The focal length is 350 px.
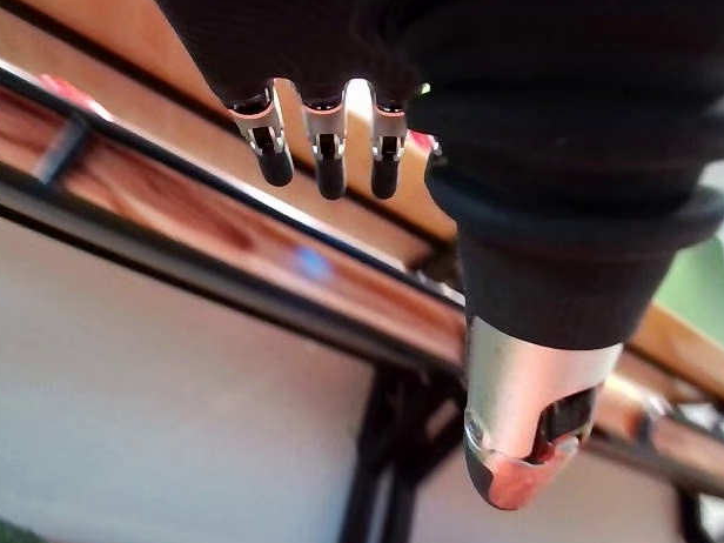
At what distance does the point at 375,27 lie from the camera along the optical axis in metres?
0.06

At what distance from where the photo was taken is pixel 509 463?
0.10 metres

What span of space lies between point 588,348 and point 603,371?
0.037 ft

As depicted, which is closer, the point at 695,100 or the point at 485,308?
the point at 695,100

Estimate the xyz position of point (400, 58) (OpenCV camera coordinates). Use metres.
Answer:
(0.007, -0.041, 0.070)

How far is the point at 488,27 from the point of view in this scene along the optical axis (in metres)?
0.05

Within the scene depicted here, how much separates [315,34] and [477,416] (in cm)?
10.5

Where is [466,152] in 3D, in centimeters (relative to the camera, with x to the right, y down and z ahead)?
(1.9, -2.2, 6.5)

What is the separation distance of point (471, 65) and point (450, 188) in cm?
2.2

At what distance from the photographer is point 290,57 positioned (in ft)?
0.25

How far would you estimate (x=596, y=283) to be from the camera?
0.07 metres

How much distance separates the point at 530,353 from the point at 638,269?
0.03 metres

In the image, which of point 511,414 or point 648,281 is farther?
point 511,414

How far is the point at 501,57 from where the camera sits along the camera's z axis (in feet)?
0.17

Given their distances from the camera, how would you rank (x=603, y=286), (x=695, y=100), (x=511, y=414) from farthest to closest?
1. (x=511, y=414)
2. (x=603, y=286)
3. (x=695, y=100)

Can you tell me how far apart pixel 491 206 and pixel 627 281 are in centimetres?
2.9

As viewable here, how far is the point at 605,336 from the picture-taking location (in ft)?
0.24

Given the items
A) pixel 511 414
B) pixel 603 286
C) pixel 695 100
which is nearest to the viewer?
pixel 695 100

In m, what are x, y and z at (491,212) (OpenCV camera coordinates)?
(0.024, -0.011, 0.064)

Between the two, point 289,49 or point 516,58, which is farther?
point 289,49

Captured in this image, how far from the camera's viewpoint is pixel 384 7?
58 mm

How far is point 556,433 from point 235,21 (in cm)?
12.0

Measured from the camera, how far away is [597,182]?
54 mm
